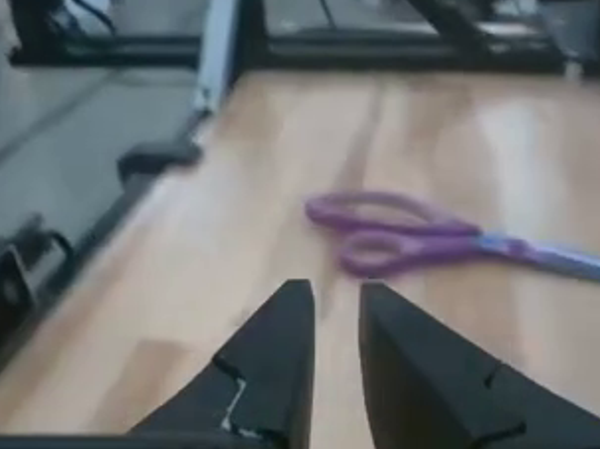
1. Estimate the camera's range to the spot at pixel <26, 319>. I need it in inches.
12.0 inches
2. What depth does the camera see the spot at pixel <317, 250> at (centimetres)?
37.0 centimetres
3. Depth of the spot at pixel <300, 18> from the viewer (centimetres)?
66.6 centimetres
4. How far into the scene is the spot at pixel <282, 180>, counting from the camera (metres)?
0.444 metres
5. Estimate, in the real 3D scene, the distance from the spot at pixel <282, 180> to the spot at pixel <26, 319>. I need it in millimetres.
198 millimetres
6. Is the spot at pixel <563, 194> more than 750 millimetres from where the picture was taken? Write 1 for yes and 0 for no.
0
